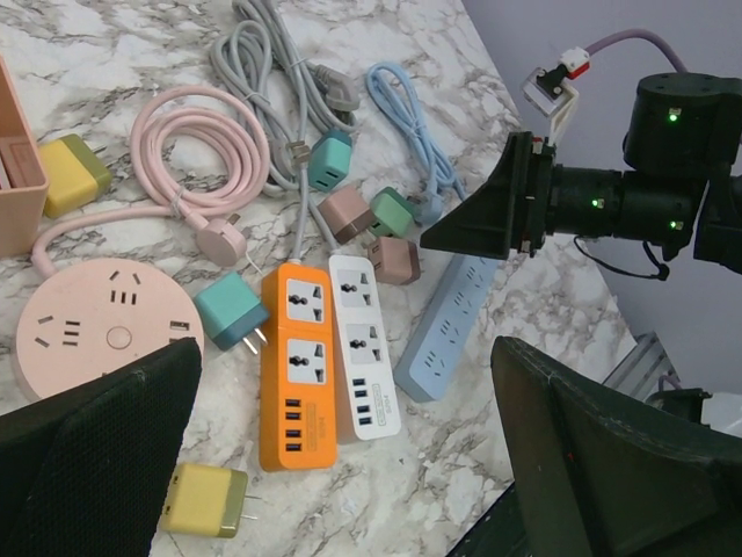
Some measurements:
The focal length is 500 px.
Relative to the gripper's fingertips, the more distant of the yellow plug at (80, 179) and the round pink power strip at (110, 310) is the yellow plug.
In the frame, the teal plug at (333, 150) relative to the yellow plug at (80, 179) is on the right.
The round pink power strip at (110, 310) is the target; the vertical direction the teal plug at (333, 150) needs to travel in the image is down.
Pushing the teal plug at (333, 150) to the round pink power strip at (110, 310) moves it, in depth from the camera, closer
